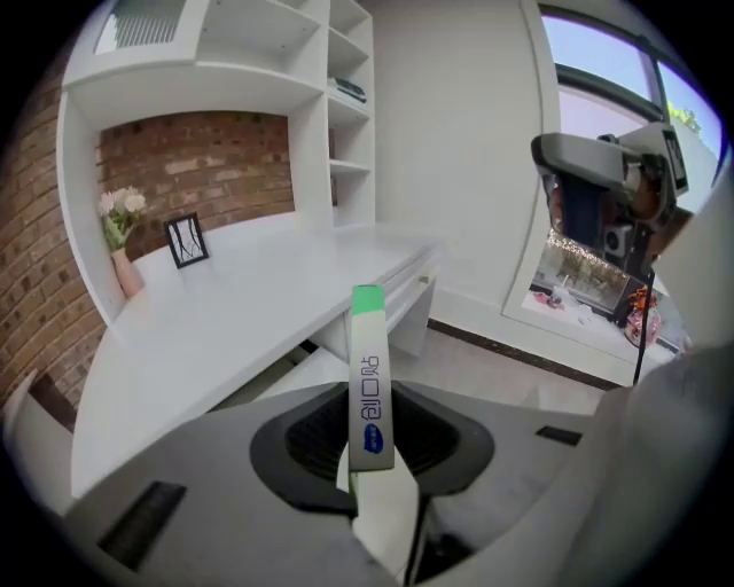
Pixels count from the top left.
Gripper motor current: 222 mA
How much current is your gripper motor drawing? My gripper motor is drawing 222 mA.
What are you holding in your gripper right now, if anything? I'm holding a slim white box with a green end and Chinese writing on its side.
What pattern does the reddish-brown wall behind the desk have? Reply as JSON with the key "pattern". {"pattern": "brick"}
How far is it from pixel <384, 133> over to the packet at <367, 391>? approx. 1.204 meters
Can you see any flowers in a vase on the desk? Yes, pale flowers in a pinkish vase.
